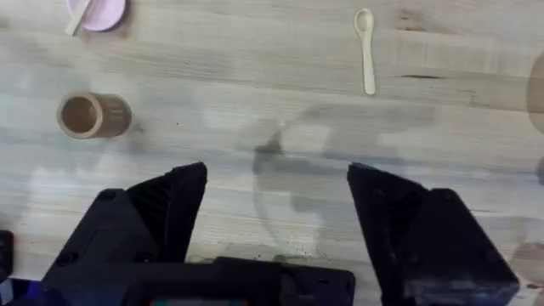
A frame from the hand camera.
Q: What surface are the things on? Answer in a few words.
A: A light wooden surface
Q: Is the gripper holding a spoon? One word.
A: No
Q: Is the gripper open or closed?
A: The gripper is open.
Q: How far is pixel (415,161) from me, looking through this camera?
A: Pixel (415,161) sits about 423 millimetres away.
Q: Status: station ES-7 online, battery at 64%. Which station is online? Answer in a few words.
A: Station ES-7
